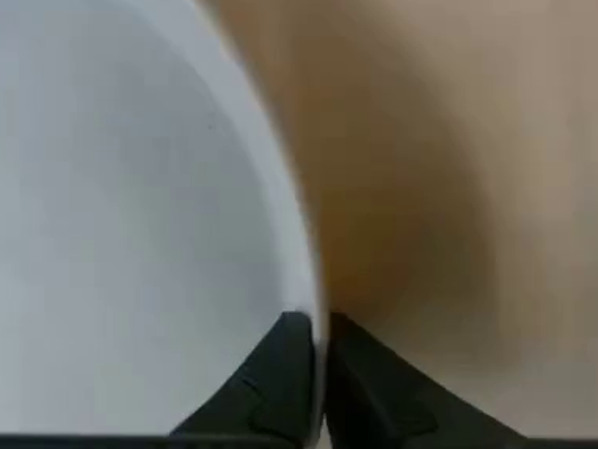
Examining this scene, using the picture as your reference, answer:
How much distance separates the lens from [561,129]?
9.1cm

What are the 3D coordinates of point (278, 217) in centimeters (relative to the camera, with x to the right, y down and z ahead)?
(-0.4, -0.1, 10.4)

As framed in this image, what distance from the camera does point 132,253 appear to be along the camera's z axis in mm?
118

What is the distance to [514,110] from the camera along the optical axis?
9.2 cm

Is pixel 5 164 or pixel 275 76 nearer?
pixel 275 76

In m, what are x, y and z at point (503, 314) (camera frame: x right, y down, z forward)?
(0.039, 0.018, 0.099)

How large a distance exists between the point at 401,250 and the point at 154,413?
0.250 feet

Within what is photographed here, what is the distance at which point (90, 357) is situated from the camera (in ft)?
0.420

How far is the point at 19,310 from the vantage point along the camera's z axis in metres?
0.133

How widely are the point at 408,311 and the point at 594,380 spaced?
0.037 m

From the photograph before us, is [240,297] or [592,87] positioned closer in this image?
[592,87]

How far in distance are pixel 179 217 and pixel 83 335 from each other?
44mm

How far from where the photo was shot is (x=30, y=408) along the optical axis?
0.458 feet

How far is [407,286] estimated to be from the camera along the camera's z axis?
0.335 feet

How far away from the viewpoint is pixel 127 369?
0.125m

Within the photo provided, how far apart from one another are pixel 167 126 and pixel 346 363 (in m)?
0.063

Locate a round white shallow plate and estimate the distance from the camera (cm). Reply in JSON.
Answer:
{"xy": [36, 229], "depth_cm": 12.5}

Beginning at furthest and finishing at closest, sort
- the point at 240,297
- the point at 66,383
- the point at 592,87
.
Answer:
the point at 66,383 → the point at 240,297 → the point at 592,87
